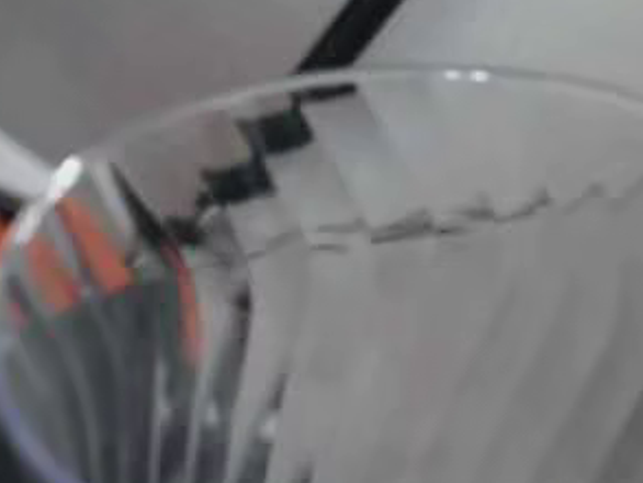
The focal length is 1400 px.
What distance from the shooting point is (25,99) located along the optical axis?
94.9cm

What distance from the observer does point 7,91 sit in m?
0.95

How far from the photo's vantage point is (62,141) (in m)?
0.96

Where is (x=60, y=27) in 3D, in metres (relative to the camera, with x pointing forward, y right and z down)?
(0.924, -0.168, -0.138)

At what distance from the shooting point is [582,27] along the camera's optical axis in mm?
848

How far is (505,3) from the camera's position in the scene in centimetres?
84.6

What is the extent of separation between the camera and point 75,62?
933mm

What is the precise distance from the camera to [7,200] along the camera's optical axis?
2.694ft

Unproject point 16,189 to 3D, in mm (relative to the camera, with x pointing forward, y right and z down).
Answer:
(841, -180, -30)

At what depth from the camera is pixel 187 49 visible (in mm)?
915

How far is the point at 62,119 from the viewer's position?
0.95 m
